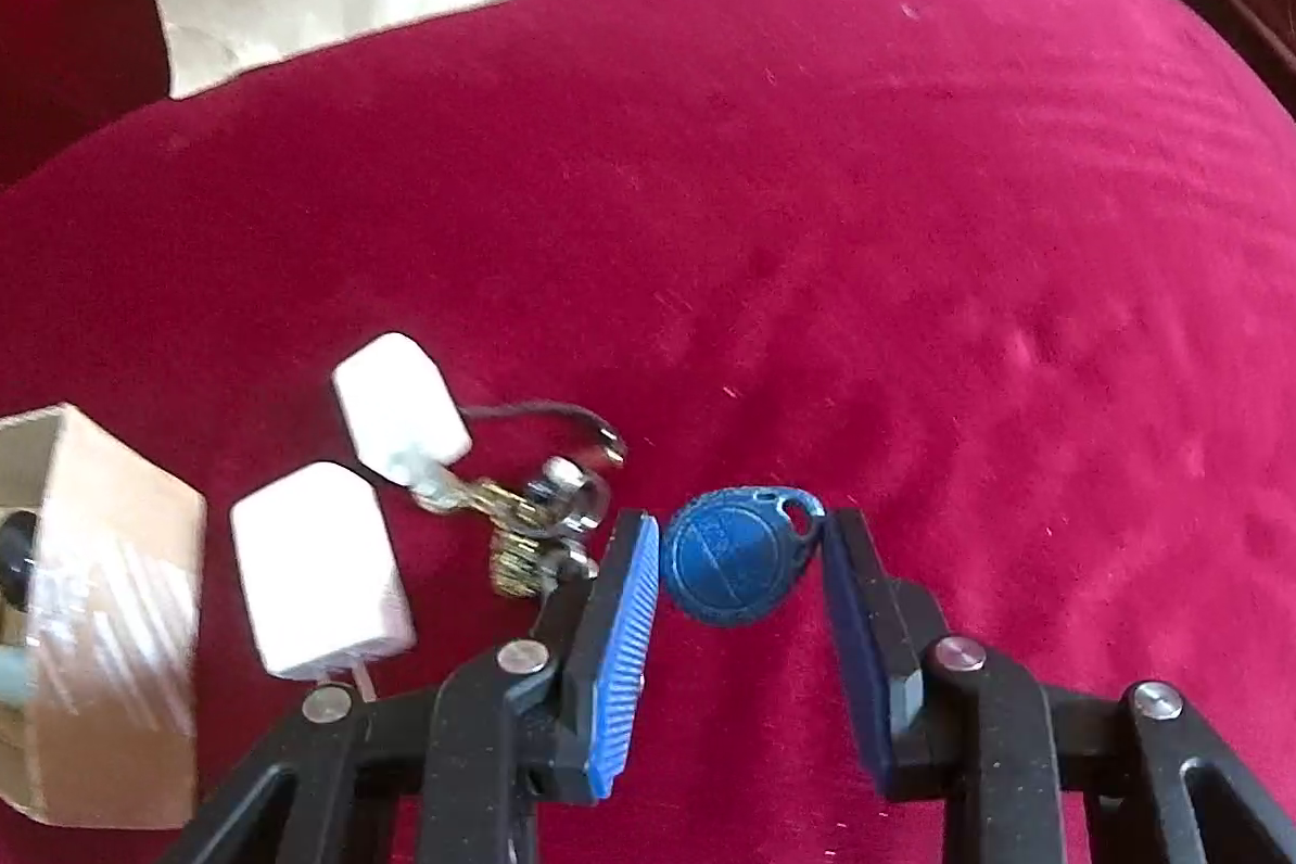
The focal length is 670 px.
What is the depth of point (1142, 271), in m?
0.213
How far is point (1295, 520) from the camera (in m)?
0.169
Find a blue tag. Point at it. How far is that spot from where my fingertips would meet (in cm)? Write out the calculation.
Where the fingertips would meet: pixel (747, 540), depth ≈ 12.9 cm
Blue tag: pixel (738, 551), depth ≈ 12.4 cm
Forward = object depth - fingertip depth = 12.4 - 12.9 = -0.5 cm
Right of the fingertips ≈ -0.2 cm
Down from the fingertips ≈ 0.1 cm
Distance = √(forward² + right² + down²) = √((-0.5)² + (-0.2)² + 0.1²) = 0.5 cm
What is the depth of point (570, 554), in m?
0.163
